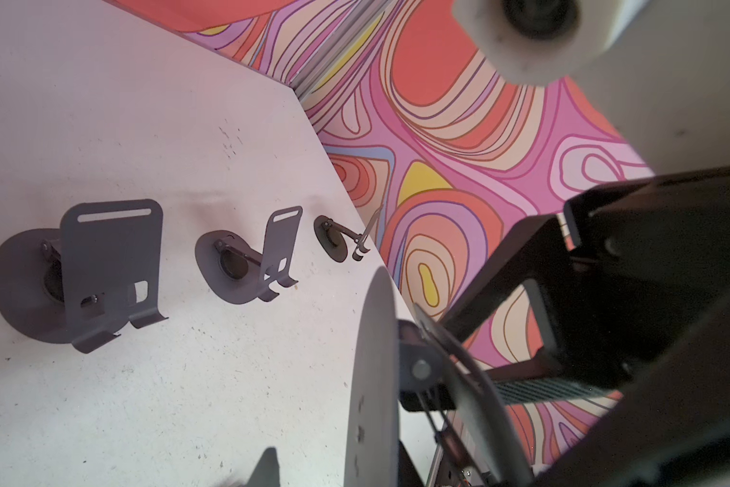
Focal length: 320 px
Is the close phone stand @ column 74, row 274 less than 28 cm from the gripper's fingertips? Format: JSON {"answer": true}
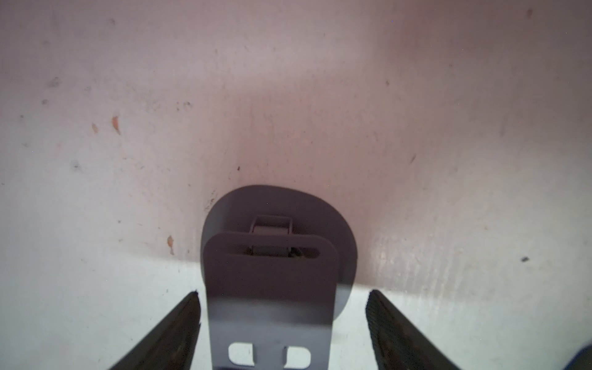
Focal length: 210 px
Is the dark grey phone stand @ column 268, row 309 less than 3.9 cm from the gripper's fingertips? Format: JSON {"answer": true}
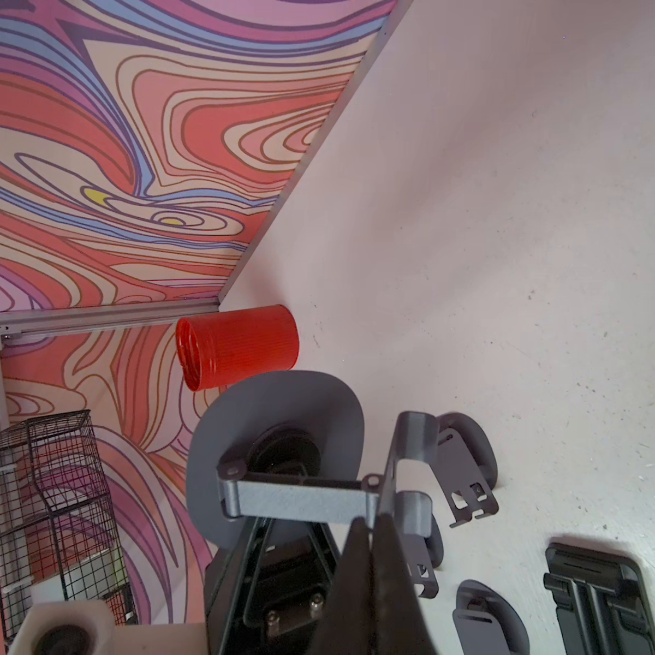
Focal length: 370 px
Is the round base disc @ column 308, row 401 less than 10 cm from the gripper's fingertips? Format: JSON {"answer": true}
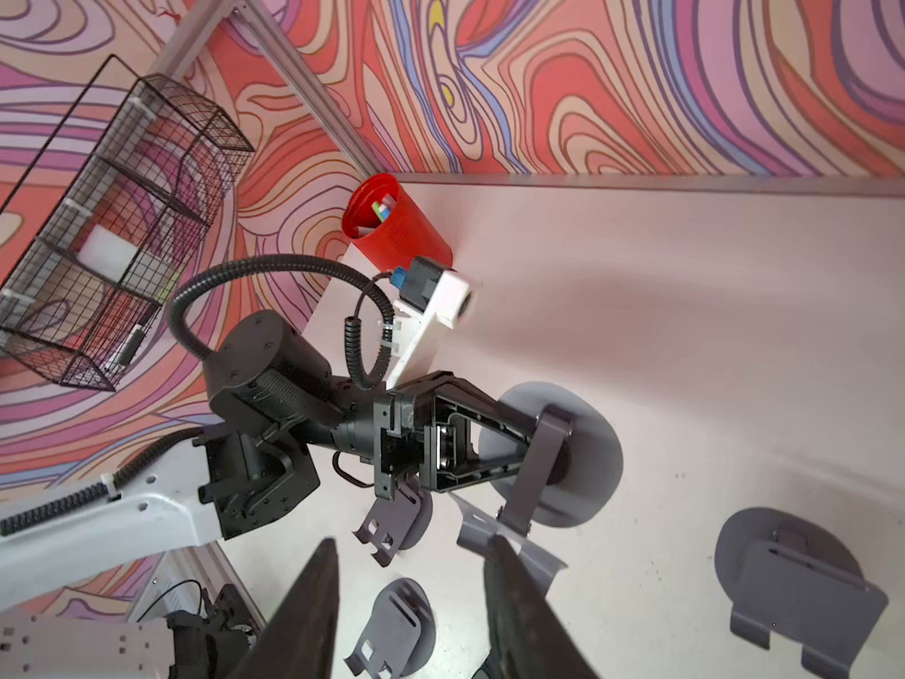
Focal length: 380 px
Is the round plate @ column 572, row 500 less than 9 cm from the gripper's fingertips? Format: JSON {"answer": false}
